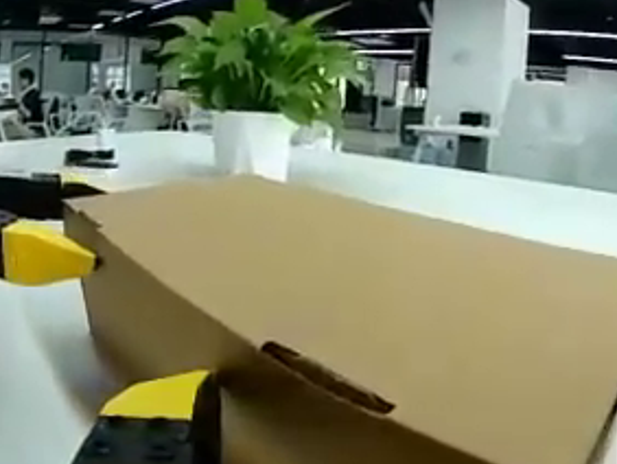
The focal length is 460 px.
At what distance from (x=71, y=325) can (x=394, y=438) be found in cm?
28.4

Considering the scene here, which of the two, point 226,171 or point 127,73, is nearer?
point 226,171

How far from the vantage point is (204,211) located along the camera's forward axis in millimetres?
239

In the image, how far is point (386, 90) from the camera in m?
5.591

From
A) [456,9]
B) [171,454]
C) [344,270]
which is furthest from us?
[456,9]

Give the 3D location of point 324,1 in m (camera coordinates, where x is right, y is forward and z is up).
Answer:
(0.117, 5.322, 2.895)

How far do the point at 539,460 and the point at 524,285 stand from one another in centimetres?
8.5

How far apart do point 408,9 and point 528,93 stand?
192.55 inches

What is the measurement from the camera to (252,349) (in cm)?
11.7

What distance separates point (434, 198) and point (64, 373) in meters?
0.655

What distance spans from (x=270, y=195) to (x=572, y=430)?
0.701 feet

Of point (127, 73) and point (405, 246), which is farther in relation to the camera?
point (127, 73)

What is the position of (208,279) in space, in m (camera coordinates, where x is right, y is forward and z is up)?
(-0.035, 0.157, -0.017)

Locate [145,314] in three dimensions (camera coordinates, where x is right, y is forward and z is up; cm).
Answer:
(-6.5, 17.3, -3.3)

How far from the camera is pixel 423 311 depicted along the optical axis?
0.434ft

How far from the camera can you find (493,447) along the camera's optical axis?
7.6cm

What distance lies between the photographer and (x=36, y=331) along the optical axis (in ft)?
0.919

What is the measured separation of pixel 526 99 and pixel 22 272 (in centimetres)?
116.9

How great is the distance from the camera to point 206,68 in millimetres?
747

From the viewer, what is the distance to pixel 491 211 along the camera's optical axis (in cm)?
67.9

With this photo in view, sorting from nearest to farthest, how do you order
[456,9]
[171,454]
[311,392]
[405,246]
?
[171,454] < [311,392] < [405,246] < [456,9]

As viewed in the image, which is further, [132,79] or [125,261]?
[132,79]

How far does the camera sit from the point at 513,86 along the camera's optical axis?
1.086 m
